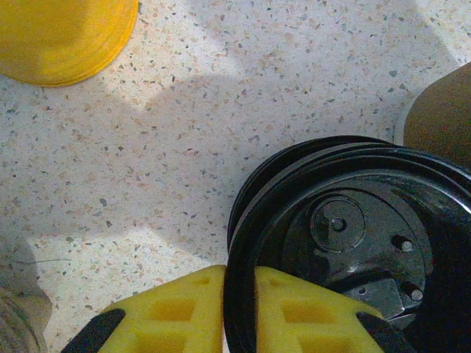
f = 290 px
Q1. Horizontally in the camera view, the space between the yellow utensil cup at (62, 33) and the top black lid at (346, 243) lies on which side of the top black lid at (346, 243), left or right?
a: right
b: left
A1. b

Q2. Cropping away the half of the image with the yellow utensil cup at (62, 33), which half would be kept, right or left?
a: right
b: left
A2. a

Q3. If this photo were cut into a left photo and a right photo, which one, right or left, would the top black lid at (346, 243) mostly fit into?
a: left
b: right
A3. b

